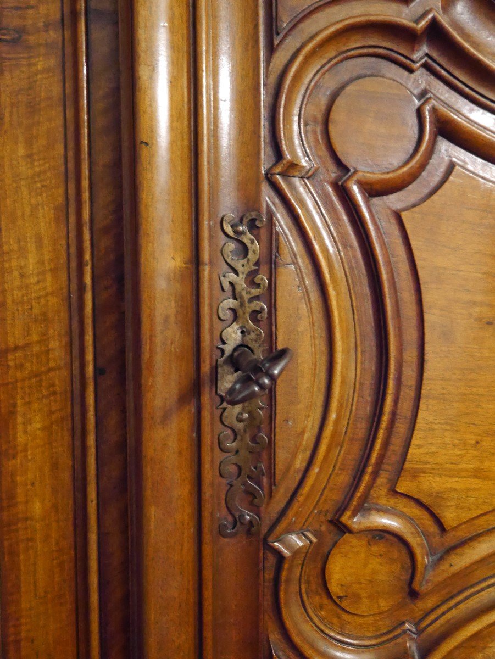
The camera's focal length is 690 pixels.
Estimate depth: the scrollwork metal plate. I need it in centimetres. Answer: 53.1 centimeters
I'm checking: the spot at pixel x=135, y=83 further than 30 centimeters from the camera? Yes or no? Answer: yes
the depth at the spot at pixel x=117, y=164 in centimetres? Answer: 51.3 centimeters
